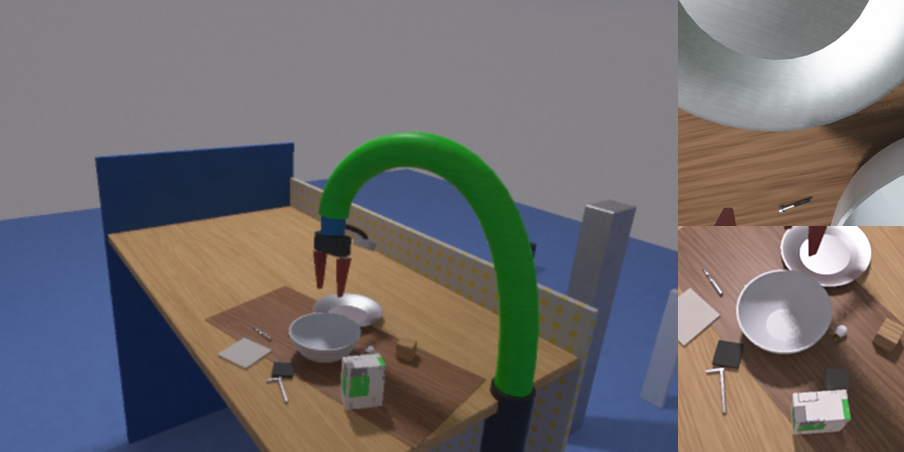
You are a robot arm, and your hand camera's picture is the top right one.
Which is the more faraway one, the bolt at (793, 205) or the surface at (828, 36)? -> the bolt at (793, 205)
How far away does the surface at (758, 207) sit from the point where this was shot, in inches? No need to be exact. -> 11 in
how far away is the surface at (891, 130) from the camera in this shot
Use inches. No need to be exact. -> 9 in
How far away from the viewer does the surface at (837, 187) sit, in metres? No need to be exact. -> 0.27 m
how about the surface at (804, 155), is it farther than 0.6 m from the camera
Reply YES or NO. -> NO
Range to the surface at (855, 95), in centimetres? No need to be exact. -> 20 cm
